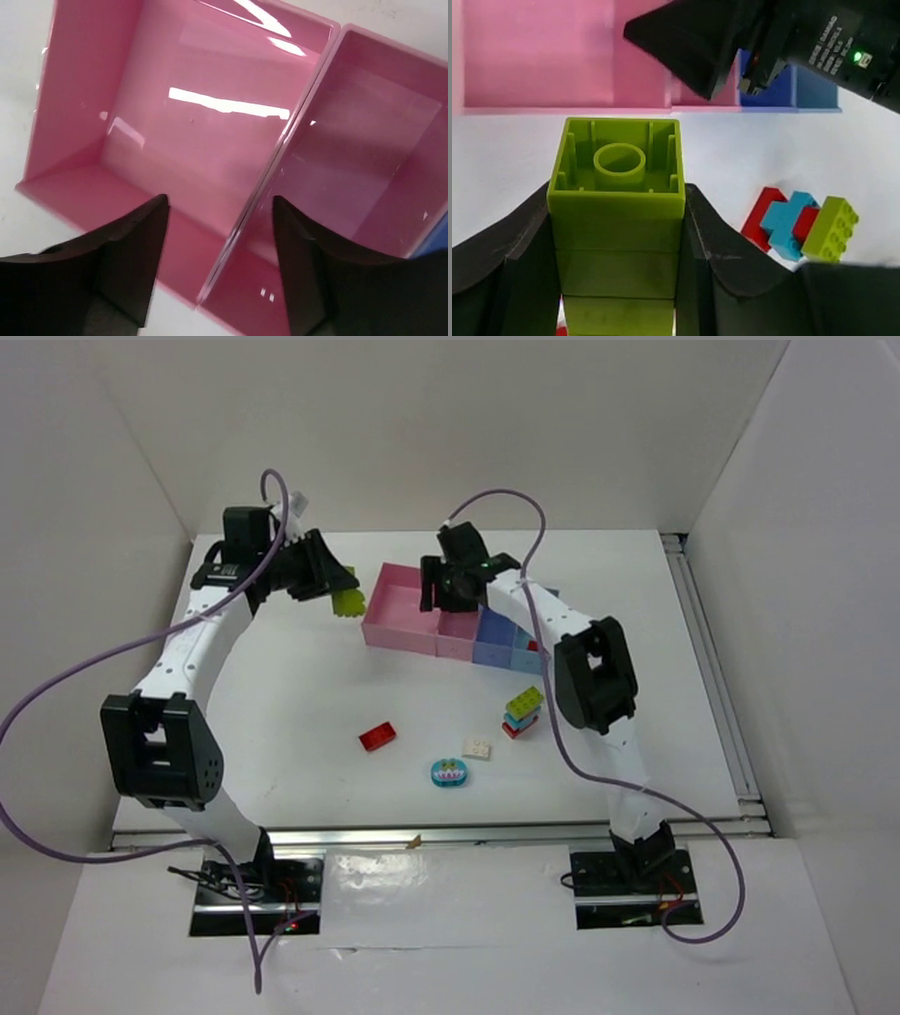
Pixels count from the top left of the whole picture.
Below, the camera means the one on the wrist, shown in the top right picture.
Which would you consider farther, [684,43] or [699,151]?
[699,151]

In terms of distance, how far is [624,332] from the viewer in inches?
5.60

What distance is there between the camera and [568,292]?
0.426 ft

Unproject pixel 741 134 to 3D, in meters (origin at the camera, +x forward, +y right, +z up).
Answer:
(0.504, 0.068, 0.036)

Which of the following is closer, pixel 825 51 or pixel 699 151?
pixel 825 51

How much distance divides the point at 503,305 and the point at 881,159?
0.699m

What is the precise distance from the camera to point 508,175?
0.343m

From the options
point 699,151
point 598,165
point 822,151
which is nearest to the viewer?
point 598,165

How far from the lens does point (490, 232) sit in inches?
3.83

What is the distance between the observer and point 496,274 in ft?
0.248

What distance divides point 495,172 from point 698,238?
274mm

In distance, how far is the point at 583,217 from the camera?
112mm

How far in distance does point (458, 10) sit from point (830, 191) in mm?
500

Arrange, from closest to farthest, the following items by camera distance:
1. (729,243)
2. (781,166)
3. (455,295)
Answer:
(455,295)
(729,243)
(781,166)

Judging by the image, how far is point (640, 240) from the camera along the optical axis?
0.117 m

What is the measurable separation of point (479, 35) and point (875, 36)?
9.89 inches

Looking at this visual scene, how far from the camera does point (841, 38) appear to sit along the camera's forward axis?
25.6 cm

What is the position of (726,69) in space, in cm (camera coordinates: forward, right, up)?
(27.9, 2.9, 5.8)

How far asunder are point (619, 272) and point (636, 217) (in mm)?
20

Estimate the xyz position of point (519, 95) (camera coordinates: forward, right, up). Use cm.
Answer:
(34.0, -11.6, 5.4)

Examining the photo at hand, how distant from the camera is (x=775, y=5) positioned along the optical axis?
25.9 cm

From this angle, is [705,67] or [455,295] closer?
[455,295]

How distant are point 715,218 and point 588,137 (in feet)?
0.145
